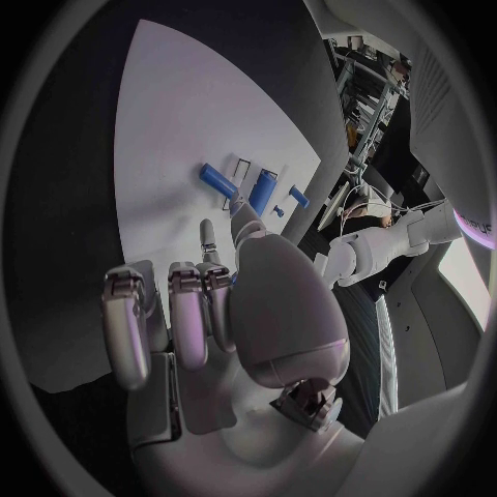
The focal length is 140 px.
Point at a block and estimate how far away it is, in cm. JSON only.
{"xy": [262, 189], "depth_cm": 17.7}
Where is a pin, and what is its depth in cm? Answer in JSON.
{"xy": [218, 179], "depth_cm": 13.7}
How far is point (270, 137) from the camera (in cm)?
16.5
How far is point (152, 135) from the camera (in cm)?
8.2
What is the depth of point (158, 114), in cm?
7.6
